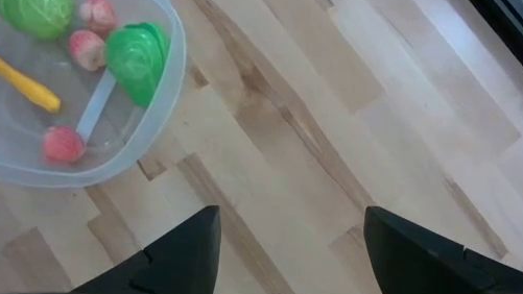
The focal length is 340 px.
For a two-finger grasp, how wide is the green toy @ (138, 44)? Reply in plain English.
I'd put it at 0.044 m.
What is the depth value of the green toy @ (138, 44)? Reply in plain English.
Around 0.250 m.
